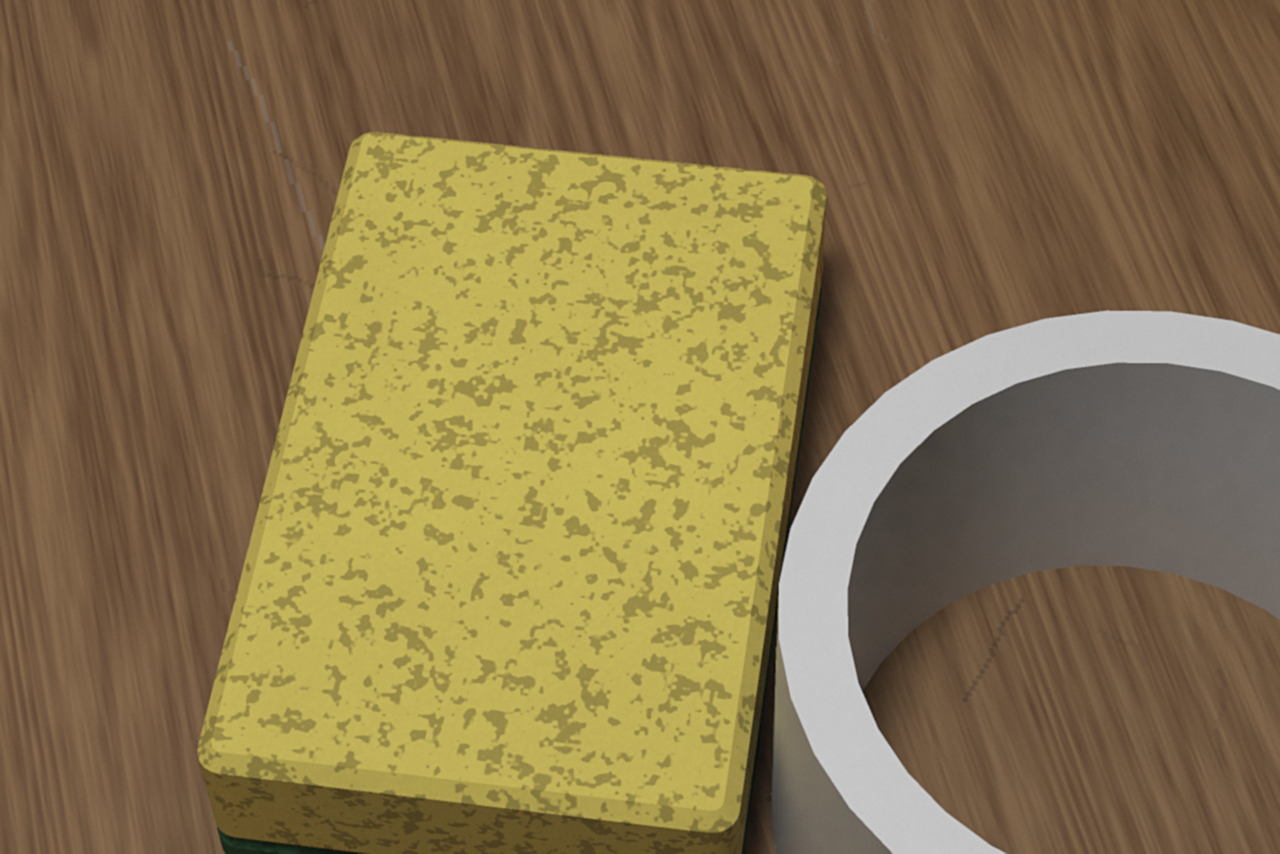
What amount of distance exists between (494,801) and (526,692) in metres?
0.015

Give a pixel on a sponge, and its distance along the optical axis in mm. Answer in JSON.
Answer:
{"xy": [523, 511], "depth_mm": 418}

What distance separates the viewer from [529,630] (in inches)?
16.04

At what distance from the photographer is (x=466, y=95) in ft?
1.625

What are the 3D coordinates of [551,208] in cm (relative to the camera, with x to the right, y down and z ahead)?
(-1.2, -3.1, 44.7)

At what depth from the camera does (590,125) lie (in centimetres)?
49.1

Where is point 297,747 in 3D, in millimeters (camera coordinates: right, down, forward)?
(-43, 40, 398)

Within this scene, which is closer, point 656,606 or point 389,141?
point 656,606

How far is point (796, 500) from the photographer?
45.1cm

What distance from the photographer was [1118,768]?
1.396 feet

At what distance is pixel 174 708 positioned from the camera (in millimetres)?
433

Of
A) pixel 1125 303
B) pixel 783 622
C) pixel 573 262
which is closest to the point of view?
pixel 783 622

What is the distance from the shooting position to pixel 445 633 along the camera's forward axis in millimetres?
407

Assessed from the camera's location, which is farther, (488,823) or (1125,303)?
(1125,303)

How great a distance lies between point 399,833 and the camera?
15.94 inches

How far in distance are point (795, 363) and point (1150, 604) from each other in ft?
0.197

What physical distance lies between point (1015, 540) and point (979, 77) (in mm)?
93
